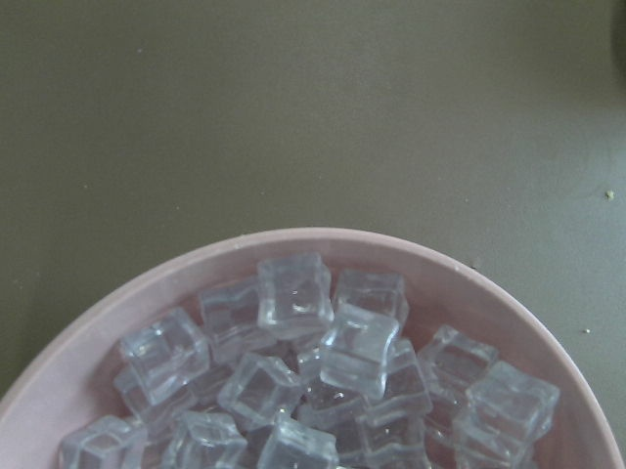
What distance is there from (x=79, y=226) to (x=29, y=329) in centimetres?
5.3

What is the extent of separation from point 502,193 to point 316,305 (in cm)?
15.7

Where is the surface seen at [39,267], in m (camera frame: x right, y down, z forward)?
(-0.130, 0.016, 0.213)

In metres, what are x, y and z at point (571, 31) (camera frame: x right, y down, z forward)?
(0.163, -0.127, 0.285)

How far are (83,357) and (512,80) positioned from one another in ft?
0.872

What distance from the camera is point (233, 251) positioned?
133mm

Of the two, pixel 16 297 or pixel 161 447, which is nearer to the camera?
pixel 161 447

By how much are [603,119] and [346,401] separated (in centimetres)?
23.9

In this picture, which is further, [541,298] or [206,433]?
[541,298]

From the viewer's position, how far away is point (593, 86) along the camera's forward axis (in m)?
0.281

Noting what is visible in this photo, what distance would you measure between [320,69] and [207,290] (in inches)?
5.91

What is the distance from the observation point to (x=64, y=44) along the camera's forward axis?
0.753 ft

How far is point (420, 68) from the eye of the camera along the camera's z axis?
0.262 meters

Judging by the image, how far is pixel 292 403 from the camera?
0.177 m

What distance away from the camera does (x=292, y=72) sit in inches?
9.79

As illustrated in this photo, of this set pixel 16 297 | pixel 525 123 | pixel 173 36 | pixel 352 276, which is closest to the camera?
pixel 352 276

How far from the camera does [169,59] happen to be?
0.781 feet

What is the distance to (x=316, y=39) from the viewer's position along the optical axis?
254mm

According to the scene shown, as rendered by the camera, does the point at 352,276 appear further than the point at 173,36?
No

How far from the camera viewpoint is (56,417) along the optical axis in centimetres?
14.2

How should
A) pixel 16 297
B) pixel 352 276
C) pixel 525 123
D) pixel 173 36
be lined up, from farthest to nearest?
pixel 525 123 > pixel 173 36 > pixel 16 297 > pixel 352 276

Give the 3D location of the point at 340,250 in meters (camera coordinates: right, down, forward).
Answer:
(0.009, 0.006, 0.149)

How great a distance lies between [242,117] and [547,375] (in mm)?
183
